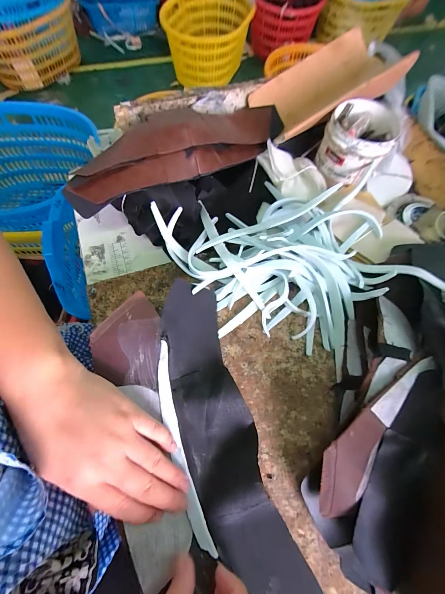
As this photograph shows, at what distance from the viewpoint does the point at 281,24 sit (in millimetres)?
1388

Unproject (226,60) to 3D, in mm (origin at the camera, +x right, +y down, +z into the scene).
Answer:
(21, -1303, 1486)

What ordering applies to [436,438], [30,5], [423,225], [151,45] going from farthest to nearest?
1. [151,45]
2. [30,5]
3. [423,225]
4. [436,438]

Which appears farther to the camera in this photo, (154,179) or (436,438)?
(154,179)

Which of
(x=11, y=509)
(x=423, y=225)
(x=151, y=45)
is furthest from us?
(x=151, y=45)

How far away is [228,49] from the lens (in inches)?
55.17

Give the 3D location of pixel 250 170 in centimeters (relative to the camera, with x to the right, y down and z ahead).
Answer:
(4.6, -20.7, 44.0)

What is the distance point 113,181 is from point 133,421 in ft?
0.914

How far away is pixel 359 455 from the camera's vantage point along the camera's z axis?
22.7cm

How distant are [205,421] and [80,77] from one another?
7.898 feet

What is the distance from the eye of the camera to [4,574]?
0.157 meters

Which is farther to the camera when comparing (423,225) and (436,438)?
(423,225)

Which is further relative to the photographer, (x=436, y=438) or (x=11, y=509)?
(x=436, y=438)

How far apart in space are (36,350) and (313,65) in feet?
1.743

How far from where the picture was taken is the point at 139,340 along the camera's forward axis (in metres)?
0.264

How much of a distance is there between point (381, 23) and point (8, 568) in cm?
249.0

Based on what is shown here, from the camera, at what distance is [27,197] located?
119.4 centimetres

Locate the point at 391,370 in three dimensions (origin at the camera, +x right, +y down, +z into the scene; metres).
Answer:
(0.153, 0.067, 0.245)

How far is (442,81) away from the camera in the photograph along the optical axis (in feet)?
3.664

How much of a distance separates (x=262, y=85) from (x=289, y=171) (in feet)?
0.450

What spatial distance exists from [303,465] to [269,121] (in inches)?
17.93

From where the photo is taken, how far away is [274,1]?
5.147 ft

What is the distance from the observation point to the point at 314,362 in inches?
12.01
